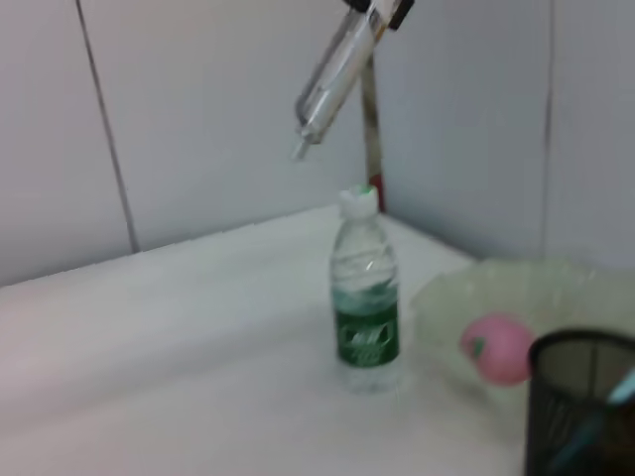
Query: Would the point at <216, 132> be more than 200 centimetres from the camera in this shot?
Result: No.
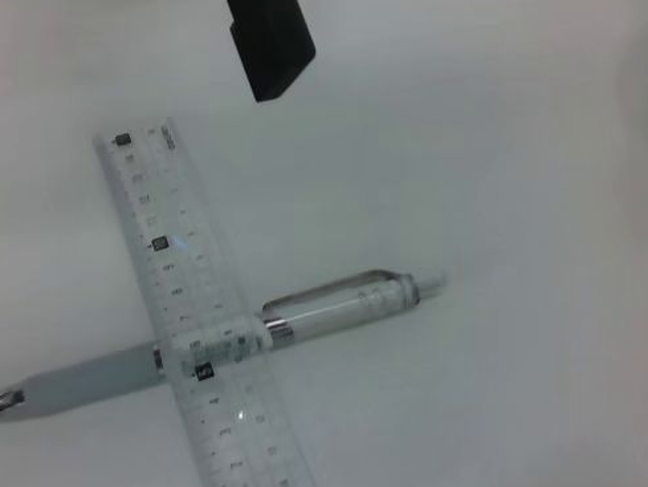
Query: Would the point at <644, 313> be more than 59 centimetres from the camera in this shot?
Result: No.
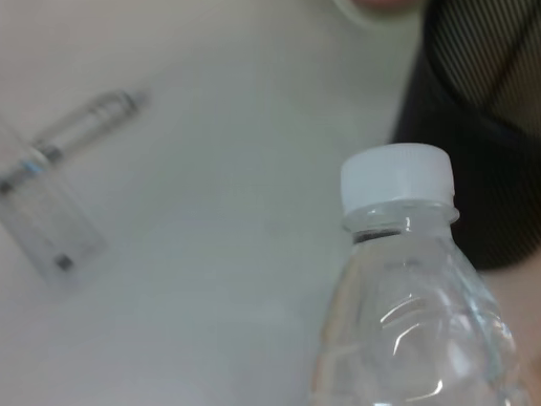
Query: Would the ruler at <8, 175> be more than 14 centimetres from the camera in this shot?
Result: Yes.
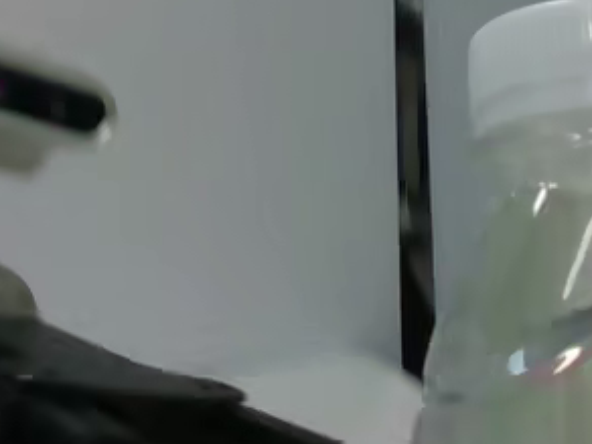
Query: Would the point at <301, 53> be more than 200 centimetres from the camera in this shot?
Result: No.
